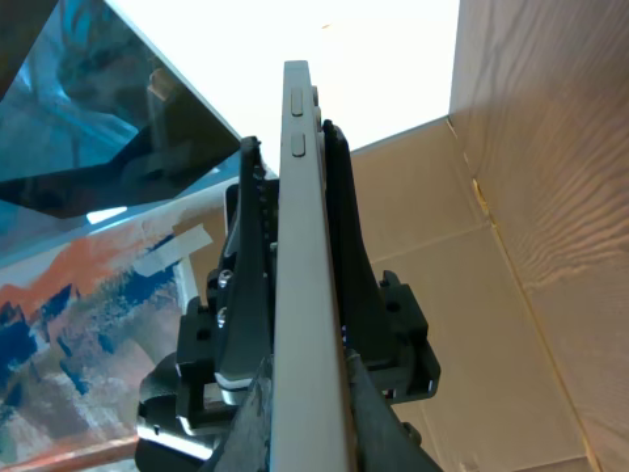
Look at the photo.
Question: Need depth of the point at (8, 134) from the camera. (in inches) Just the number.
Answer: 23.6

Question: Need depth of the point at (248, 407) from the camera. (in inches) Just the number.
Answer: 2.8

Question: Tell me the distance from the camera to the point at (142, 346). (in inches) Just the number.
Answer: 34.0

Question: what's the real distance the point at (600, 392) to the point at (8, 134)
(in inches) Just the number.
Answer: 34.1

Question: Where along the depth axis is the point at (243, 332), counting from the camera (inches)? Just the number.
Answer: 5.2

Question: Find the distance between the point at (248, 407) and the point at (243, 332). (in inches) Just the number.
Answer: 2.4

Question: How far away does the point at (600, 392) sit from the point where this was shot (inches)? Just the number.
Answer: 20.5

